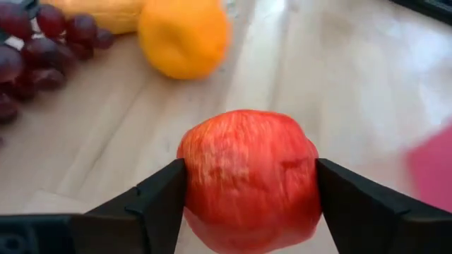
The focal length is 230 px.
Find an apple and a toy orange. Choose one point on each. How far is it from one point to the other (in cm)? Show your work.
Apple: at (248, 152), depth ≈ 8.9 cm
Toy orange: at (184, 25), depth ≈ 15.7 cm
Gap across the image ≈ 8.9 cm
Depth gap = 15.7 − 8.9 = 6.8 cm
Straight-line distance = √(gap across the image² + depth gap²) = √(8.9² + 6.8²) = 11.2 cm
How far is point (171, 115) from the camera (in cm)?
18.2
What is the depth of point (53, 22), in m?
0.147
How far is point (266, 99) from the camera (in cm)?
21.7
